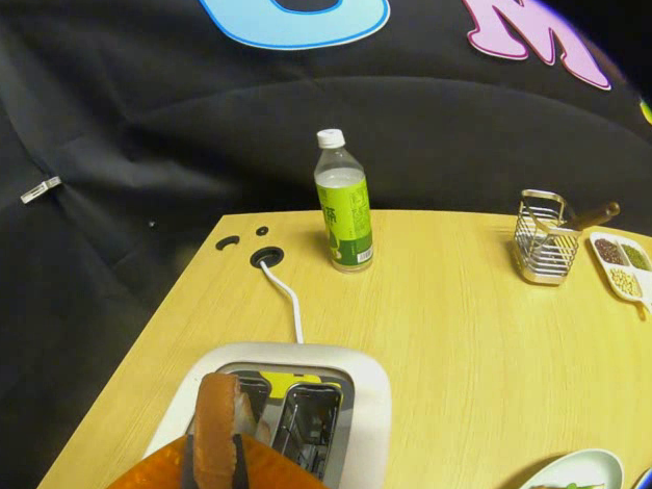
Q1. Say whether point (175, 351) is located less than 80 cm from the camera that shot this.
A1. yes

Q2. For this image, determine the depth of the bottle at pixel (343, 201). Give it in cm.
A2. ~42.6 cm

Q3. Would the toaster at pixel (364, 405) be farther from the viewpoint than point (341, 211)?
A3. no

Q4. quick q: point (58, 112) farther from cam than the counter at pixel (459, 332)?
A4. yes

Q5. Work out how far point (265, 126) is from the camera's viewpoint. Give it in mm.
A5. ~570 mm

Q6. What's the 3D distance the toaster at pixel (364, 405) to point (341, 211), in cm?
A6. ~32.0 cm

